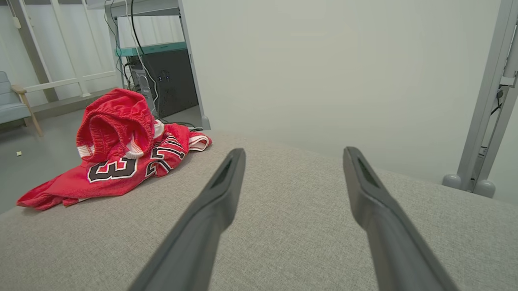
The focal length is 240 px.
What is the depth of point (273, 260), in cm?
24.6
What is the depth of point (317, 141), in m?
0.80
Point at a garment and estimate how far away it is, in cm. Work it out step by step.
Pixel: (113, 153)
Edges: (81, 122), (127, 192)
Apparent size = sqrt((127 - 81)**2 + (192 - 122)**2) = 84 px
Real size ~ 13.2 cm
Depth = focal length * real size / apparent size = 240 * 13.2 / 84 = 37.7 cm
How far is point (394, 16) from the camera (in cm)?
55.2
